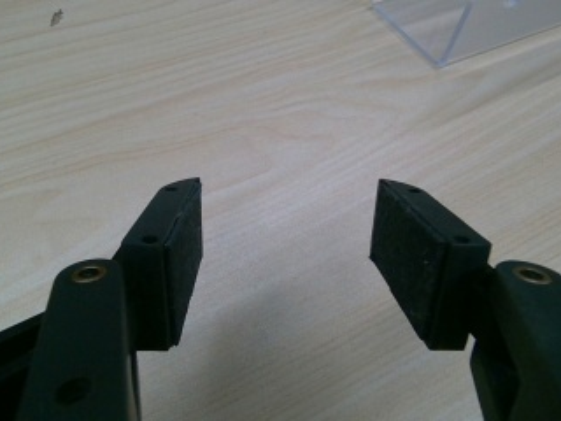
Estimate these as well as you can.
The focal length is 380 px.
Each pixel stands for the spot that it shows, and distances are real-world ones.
distance the spot at pixel <497, 71> and the spot at pixel <363, 185>
0.110 m
Which is closer: the spot at pixel <32, 72>, the spot at pixel <363, 185>?
the spot at pixel <363, 185>
Compute the depth of the spot at pixel <272, 334> in camera coordinates.
0.126 m
I wonder if the spot at pixel <347, 172> is further away from the camera than the spot at pixel <497, 71>. Yes or no?
no
Which of the two, the spot at pixel <190, 130> or the spot at pixel <197, 230>, is further from the camera?
the spot at pixel <190, 130>
